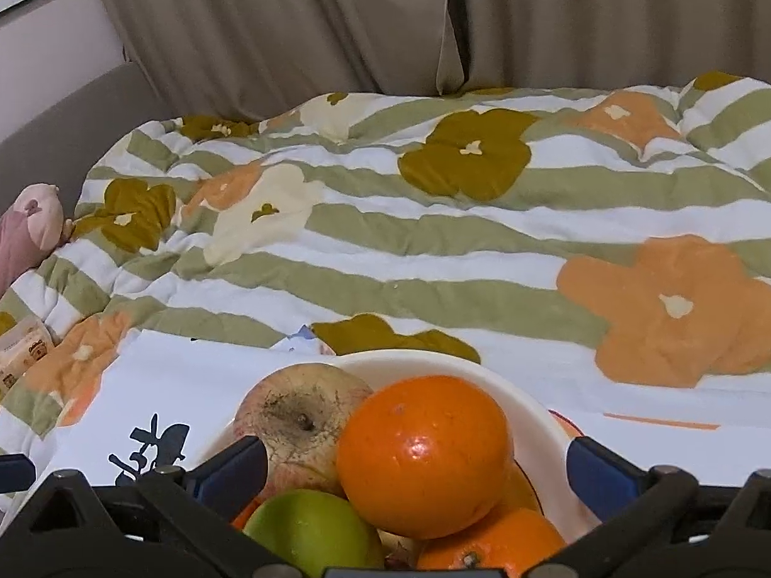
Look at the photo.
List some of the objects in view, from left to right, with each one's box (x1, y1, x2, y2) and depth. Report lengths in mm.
1. red yellow apple: [232, 363, 373, 502]; 185 mm
2. white bowl: [326, 349, 599, 543]; 191 mm
3. orange fruit: [336, 375, 513, 540]; 120 mm

